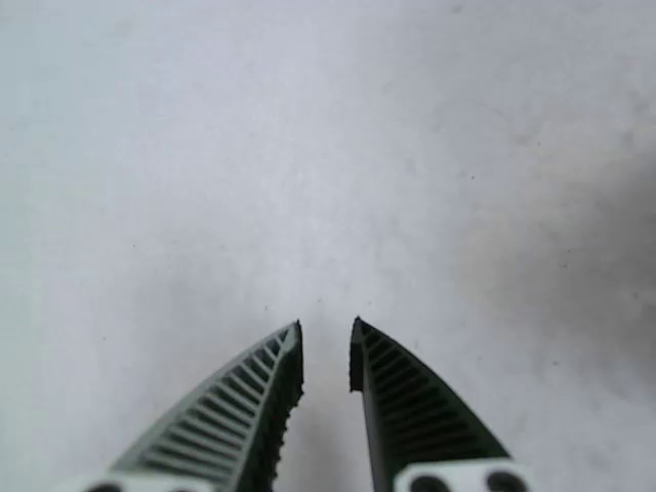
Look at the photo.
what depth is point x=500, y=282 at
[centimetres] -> Around 16.4 centimetres
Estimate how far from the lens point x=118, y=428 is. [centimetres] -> Around 19.7 centimetres
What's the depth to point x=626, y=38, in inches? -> Around 6.8 inches
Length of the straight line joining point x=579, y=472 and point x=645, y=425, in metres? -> Around 0.024 metres
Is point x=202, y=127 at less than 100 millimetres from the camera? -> No
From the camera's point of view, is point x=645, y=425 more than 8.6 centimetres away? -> Yes
